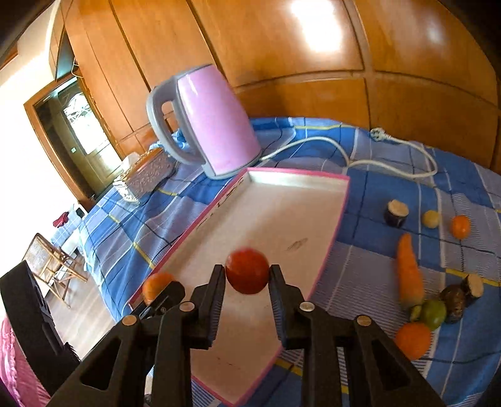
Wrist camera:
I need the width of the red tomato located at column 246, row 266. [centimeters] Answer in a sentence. The red tomato located at column 246, row 266 measures 2.5 centimeters across.
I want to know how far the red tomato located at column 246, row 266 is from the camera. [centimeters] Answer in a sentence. The depth of the red tomato located at column 246, row 266 is 10.6 centimeters.
